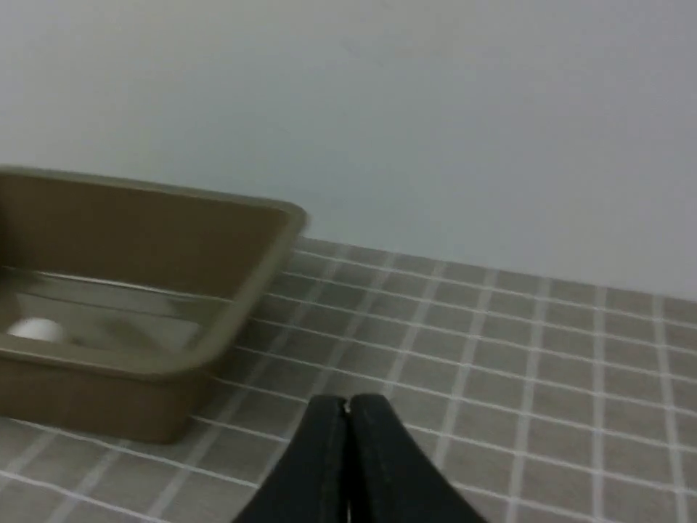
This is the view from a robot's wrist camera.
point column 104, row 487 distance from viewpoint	37.5 cm
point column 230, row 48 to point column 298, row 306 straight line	22.7 cm
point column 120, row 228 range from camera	52.5 cm
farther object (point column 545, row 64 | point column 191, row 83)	point column 191, row 83
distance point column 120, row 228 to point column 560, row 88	36.0 cm
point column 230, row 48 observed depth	55.7 cm
